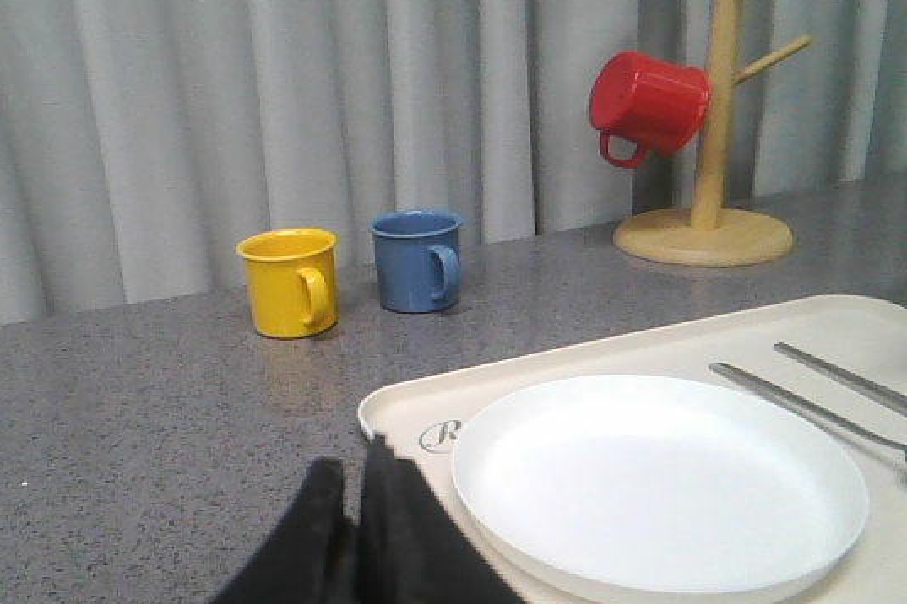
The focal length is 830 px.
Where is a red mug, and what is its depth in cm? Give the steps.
Pixel: (649, 103)
Endpoints: (630, 167), (660, 60)
Apparent size = √((660 - 630)² + (167 - 60)²) = 111 px
Real size ≈ 9.0 cm
Depth = focal length · real size / apparent size = 830 · 9.0 / 111 = 67.3 cm
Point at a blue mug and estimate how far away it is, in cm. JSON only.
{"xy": [418, 248], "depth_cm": 63.8}
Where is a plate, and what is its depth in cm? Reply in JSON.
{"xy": [676, 496], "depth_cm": 39.9}
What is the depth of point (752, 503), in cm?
38.9
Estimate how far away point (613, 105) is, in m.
0.692
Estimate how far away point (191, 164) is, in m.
0.724
